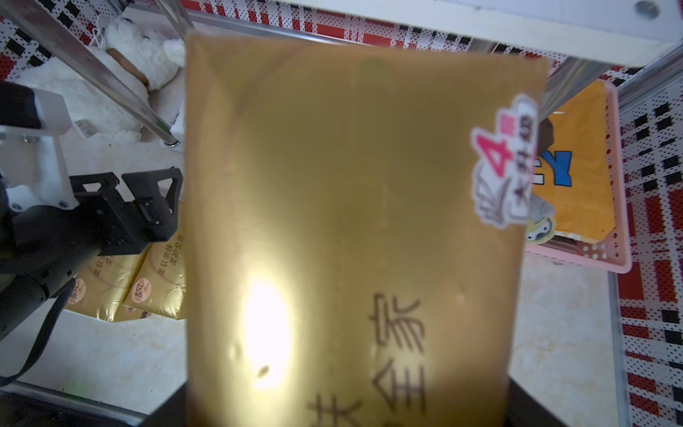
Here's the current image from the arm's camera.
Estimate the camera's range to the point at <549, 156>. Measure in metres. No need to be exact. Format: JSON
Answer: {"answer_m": 0.42}
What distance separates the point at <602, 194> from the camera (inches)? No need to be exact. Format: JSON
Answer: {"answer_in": 16}
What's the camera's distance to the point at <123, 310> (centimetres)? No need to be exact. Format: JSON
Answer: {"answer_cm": 34}
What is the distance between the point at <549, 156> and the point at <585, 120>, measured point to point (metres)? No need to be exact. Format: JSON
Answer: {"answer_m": 0.11}
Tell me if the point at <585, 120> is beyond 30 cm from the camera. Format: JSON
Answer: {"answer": true}
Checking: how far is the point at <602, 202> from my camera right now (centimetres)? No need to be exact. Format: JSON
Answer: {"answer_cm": 39}
